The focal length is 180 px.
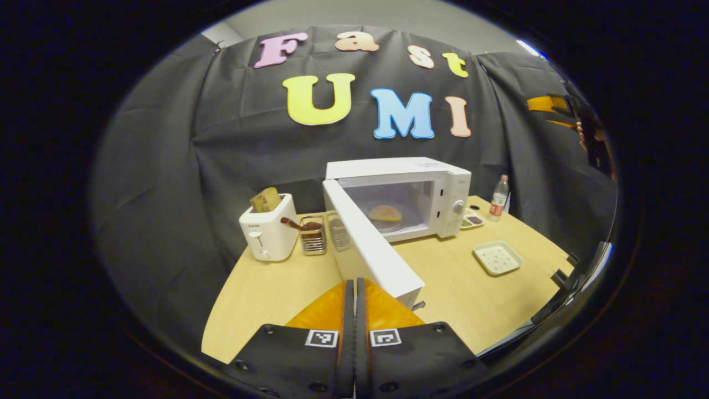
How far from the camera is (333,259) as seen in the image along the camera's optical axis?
0.53m

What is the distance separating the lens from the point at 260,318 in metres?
0.29

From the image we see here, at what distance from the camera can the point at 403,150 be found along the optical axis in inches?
33.97

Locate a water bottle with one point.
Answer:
(499, 197)

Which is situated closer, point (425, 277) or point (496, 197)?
point (425, 277)

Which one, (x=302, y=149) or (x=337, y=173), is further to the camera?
(x=302, y=149)

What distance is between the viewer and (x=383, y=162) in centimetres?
61.0

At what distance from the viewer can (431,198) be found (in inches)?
20.69

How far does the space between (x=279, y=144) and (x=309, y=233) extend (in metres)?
0.48

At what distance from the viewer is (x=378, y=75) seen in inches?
26.64

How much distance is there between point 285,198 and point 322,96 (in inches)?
22.20

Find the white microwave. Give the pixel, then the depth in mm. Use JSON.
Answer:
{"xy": [442, 185], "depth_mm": 493}

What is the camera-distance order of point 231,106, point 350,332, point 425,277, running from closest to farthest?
point 350,332
point 425,277
point 231,106

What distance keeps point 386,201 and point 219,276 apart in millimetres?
952

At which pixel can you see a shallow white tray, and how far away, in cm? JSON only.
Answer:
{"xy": [497, 258], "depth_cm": 41.6}

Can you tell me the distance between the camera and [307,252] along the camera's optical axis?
547 mm

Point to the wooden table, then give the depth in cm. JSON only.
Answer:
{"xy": [261, 291], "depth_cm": 38.1}

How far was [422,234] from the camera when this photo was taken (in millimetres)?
587

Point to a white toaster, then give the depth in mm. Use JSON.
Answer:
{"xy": [268, 233], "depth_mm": 455}

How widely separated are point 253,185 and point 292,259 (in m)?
0.46

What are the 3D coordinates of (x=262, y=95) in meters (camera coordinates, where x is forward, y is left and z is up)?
(0.592, 0.419, 0.566)

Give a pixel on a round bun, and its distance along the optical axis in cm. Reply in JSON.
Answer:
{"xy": [385, 213], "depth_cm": 63.8}

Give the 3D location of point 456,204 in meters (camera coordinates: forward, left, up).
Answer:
(0.497, -0.328, -0.007)
